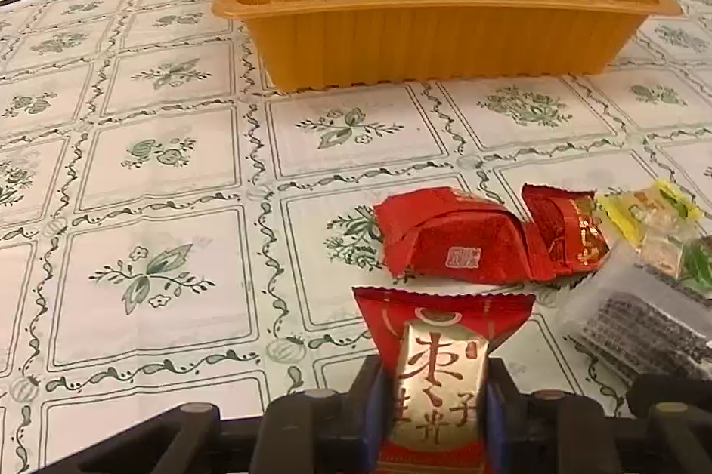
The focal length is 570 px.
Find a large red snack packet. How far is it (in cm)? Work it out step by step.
Pixel: (453, 234)
Edge pixels: (380, 228), (542, 242)
Apparent size = √((542 - 380)² + (242 - 228)²) = 163 px
Real size ≈ 6.4 cm
Depth = focal length × real size / apparent size = 570 × 6.4 / 163 = 22.4 cm
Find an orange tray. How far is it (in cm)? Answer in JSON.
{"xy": [512, 23], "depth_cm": 30.1}
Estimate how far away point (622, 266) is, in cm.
19.0
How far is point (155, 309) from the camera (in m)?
0.194
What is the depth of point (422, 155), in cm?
27.7
